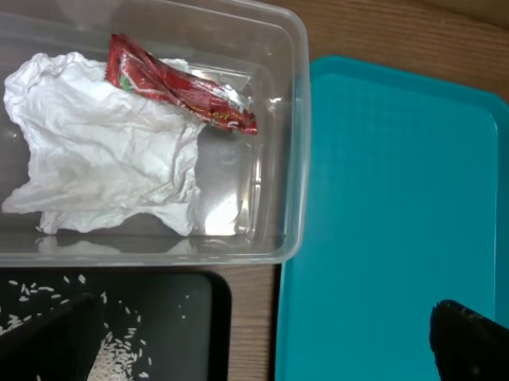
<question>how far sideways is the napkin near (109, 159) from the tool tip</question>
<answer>Left: 13 centimeters</answer>
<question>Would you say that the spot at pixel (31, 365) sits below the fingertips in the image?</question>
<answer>Yes</answer>
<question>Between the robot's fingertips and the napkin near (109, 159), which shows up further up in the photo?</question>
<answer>The napkin near (109, 159)</answer>
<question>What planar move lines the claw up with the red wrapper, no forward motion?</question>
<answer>Left: 8 centimeters, up: 2 centimeters</answer>
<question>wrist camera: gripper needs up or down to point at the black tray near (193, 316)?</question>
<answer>Down</answer>
